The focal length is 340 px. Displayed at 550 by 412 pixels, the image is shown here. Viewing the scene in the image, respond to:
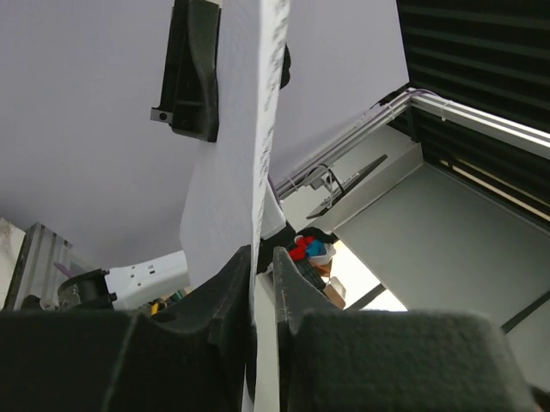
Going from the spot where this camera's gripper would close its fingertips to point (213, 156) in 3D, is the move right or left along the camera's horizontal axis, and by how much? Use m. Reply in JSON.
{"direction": "left", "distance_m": 0.035}

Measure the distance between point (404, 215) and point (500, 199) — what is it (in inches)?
31.83

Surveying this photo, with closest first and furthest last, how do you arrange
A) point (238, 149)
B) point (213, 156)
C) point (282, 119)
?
point (238, 149), point (213, 156), point (282, 119)

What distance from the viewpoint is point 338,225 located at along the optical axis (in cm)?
343.8

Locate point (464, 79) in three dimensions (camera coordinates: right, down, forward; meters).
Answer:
(1.327, -0.932, 2.372)

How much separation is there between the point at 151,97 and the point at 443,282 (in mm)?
2707

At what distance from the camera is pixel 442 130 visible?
3080 mm

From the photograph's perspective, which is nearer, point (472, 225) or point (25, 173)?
point (25, 173)

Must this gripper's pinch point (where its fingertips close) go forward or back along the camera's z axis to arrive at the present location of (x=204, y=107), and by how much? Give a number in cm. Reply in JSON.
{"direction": "forward", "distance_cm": 6.9}

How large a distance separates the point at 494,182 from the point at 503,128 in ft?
8.322

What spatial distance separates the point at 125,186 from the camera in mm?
745

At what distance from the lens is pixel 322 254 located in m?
3.048

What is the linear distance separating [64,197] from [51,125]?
0.158 m

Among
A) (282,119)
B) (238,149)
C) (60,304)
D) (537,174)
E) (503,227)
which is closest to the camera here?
(238,149)

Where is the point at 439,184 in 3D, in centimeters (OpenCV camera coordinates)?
(157.8, -24.6, 327.3)

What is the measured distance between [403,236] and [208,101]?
10.209ft

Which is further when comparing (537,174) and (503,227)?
(503,227)

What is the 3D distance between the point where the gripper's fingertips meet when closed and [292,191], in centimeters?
74.2

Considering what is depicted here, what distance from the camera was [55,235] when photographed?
29.22 inches

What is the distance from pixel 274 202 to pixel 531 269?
2.810 metres

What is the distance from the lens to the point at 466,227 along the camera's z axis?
291.5 cm

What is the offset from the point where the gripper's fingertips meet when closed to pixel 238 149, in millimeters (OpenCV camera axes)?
(-13, -50, 23)

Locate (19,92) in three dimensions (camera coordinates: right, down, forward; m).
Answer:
(-0.447, -0.204, 0.575)

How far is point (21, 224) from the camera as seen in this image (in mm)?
694

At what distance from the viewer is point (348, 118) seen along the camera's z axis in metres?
0.887

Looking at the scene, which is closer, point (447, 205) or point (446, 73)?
point (446, 73)

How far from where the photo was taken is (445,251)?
2845 millimetres
